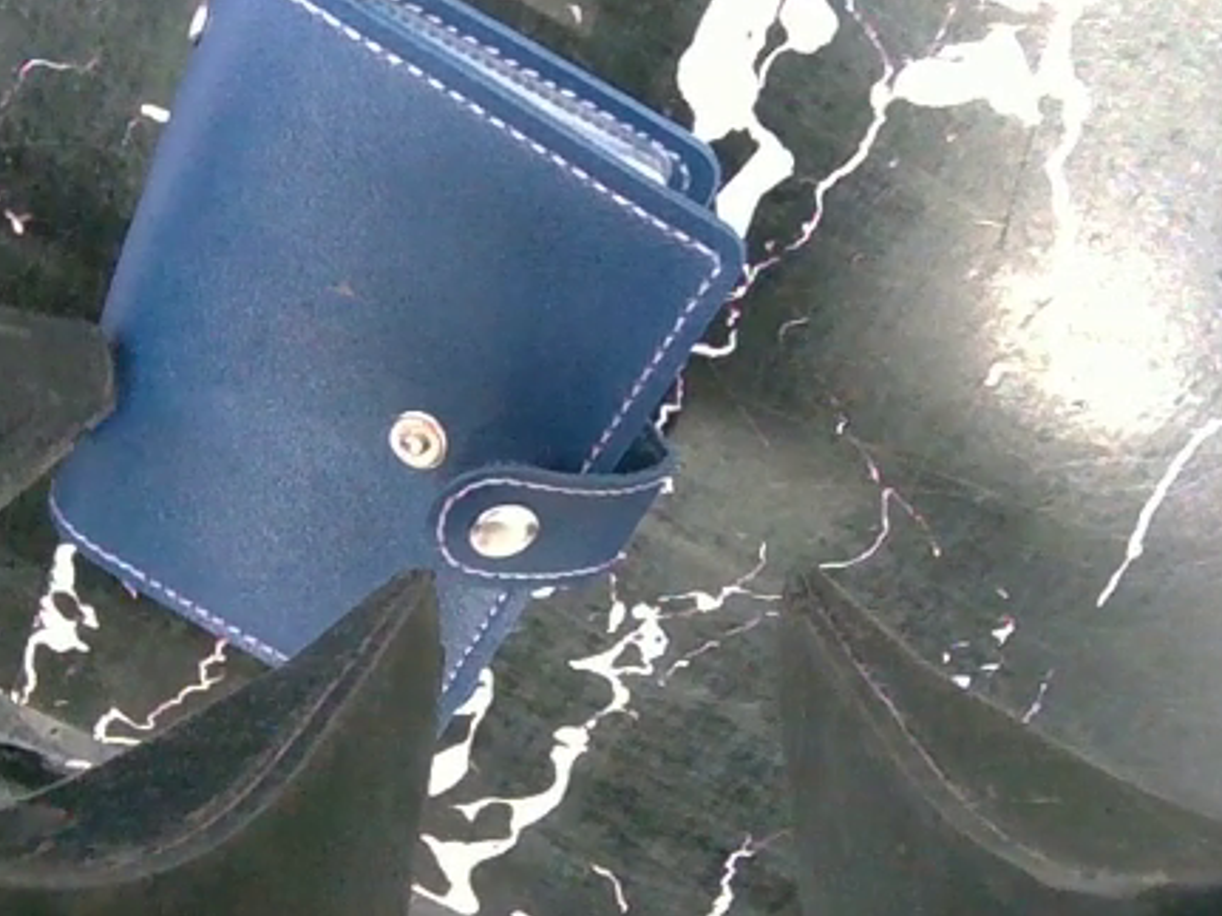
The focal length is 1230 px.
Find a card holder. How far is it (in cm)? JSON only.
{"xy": [429, 267], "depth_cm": 16.5}
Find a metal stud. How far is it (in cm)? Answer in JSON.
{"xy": [506, 528], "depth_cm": 16.8}
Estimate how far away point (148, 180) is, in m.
0.17
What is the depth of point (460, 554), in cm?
16.9
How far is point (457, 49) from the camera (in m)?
0.16
